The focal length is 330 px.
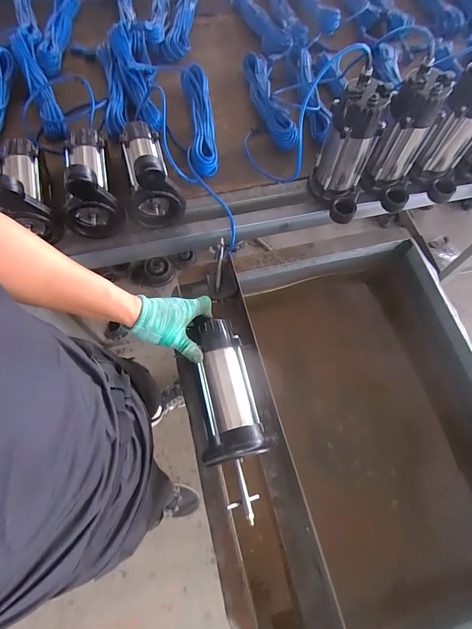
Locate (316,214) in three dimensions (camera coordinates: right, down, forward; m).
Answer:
(0.194, -0.235, 0.783)

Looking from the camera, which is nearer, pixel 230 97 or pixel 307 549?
pixel 307 549

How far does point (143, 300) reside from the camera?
1.661 feet

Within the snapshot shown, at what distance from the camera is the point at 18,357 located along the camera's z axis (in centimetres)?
26.9

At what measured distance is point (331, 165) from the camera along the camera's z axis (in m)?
0.704

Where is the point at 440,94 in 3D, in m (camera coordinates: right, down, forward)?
(0.367, -0.392, 0.597)

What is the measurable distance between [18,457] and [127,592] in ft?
3.971

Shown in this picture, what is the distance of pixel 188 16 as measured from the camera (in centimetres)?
96.8

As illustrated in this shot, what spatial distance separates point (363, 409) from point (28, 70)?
124.4 cm

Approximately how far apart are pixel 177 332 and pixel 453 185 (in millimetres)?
729

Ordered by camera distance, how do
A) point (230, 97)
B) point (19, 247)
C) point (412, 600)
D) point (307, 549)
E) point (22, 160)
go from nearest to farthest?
1. point (19, 247)
2. point (307, 549)
3. point (412, 600)
4. point (22, 160)
5. point (230, 97)

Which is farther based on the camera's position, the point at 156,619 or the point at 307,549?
the point at 156,619

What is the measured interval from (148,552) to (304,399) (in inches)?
35.11

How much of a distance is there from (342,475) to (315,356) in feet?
0.933

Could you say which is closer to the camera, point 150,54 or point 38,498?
point 38,498

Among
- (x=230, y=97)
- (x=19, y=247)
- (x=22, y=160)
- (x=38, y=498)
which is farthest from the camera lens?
(x=230, y=97)

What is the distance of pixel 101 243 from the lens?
0.714 meters

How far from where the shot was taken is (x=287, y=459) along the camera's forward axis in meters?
0.584

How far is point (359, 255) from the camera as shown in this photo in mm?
771

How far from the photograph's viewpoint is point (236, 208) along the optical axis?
0.786 m

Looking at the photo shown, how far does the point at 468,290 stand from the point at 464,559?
1.255 m

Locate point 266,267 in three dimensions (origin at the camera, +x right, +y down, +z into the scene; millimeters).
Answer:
(68, -102, 721)

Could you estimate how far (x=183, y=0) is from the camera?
3.387 feet
